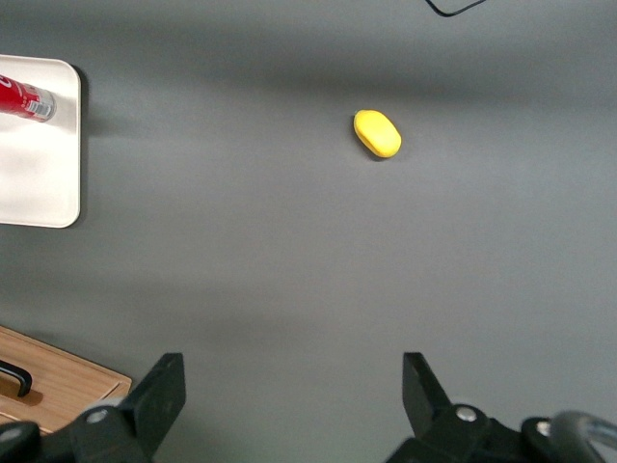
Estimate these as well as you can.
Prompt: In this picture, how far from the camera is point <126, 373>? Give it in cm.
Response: 63.3

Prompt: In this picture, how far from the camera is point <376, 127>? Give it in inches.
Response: 20.9

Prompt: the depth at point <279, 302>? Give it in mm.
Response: 608

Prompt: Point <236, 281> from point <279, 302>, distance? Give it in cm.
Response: 7.5

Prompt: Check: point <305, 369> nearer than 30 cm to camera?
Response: No.

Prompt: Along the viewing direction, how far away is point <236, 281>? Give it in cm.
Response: 60.0

